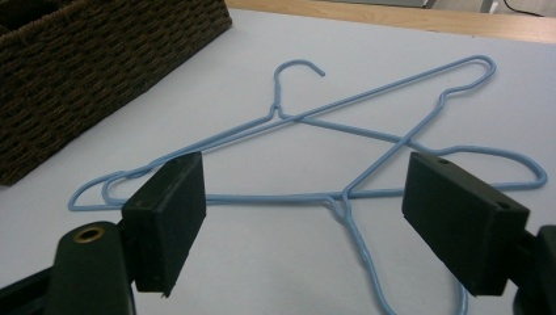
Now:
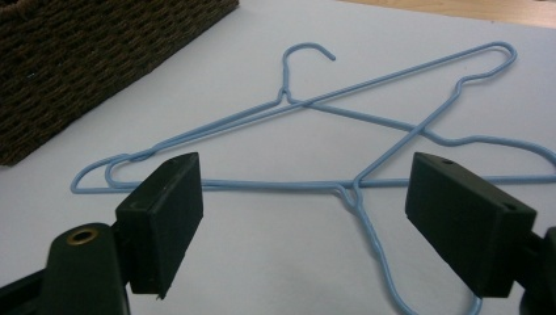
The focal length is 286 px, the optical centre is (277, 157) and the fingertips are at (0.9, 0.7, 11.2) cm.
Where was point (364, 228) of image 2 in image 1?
[353, 238]
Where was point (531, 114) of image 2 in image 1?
[511, 124]
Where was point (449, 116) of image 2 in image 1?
[433, 127]
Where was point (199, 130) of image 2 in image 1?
[195, 146]
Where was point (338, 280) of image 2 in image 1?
[329, 289]
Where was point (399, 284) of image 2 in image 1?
[387, 292]
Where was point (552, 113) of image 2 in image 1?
[530, 122]
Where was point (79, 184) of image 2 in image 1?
[76, 202]
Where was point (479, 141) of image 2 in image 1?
[462, 150]
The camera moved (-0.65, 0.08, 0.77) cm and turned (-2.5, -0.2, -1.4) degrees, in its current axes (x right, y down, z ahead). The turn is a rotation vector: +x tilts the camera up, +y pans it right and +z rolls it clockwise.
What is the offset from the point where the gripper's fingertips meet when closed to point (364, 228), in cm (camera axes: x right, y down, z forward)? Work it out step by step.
Match in image 1: (353, 238)
Lens distortion: small
Without the rotation = (353, 238) rotated by (2.5, 0.2, 1.4) degrees = (351, 227)
Shift in x = 351 - 364 = -13 px
Pixels from centre = 351 - 277 = 74 px
Depth = (focal length * move right - pixels from centre * move ahead) / shift = (286 * (-0.65) - 74 * 0.77) / (-13) = (-185.9 - 56.98) / (-13) = -242.88 / (-13) = 18.7 cm
Right of the camera = (x - centre x) * depth / focal length = (364 - 277) * 18.7 / 286 = 5.7 cm
Down from the camera = (y - centre y) * depth / focal length = (228 - 157) * 18.7 / 286 = 4.6 cm
Offset = (right, down, depth) - fingertips = (5.7, 4.6, 18.7) - (0.9, 0.7, 11.2) = (4.8, 3.9, 7.5) cm
Between the fingers? no
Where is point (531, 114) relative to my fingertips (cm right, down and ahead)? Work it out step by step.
Match in image 1: (511, 124)
Lens distortion: small
Without the rotation = (511, 124) rotated by (2.5, 0.2, 1.4) degrees = (515, 117)
Shift in x = 515 - 531 = -16 px
Pixels from centre = 515 - 277 = 238 px
Depth = (focal length * move right - pixels from centre * move ahead) / shift = (286 * (-0.65) - 238 * 0.77) / (-16) = (-185.9 - 183.26) / (-16) = -369.16 / (-16) = 23.1 cm
Right of the camera: about 20.8 cm
Down from the camera: about -3.4 cm
Offset = (right, down, depth) - fingertips = (20.8, -3.4, 23.1) - (0.9, 0.7, 11.2) = (19.9, -4.1, 11.9) cm
Between the fingers? no
